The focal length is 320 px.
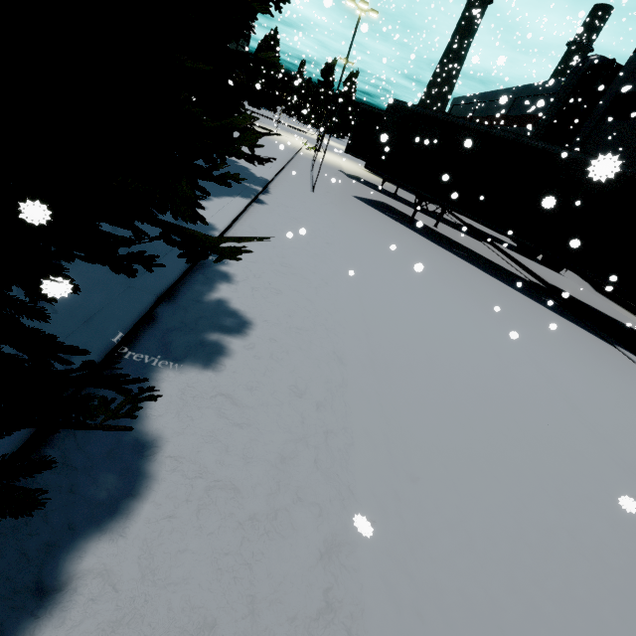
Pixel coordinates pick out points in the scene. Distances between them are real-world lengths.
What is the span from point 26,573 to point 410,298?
262 inches

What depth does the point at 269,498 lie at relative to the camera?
95.1 inches

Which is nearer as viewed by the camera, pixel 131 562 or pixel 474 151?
pixel 131 562

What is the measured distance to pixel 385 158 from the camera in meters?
14.0

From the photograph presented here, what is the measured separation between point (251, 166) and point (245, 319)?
978cm

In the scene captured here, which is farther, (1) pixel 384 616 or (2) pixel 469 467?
(2) pixel 469 467

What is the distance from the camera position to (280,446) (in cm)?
280

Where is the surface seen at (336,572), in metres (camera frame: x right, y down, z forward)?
(0.13, 1.76, 2.20)

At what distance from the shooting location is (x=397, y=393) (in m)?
4.13

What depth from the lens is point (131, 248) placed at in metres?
4.34

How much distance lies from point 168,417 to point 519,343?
7.10 metres

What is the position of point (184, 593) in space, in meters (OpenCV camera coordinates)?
(-0.76, 1.57, 1.81)

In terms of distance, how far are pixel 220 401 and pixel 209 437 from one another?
1.26 feet

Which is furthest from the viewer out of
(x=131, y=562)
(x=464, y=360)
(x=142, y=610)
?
(x=464, y=360)

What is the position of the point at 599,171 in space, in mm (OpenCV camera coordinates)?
(1560, -812, 1761)

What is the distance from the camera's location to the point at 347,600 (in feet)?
6.89

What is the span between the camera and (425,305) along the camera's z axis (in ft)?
22.8

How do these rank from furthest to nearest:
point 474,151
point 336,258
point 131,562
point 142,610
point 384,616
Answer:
point 474,151 > point 336,258 > point 384,616 > point 131,562 > point 142,610

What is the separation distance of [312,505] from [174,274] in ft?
10.4

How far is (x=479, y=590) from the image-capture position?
246 centimetres

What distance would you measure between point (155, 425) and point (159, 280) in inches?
78.6

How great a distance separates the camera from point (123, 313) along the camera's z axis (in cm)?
323

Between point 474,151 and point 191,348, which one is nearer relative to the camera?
point 191,348
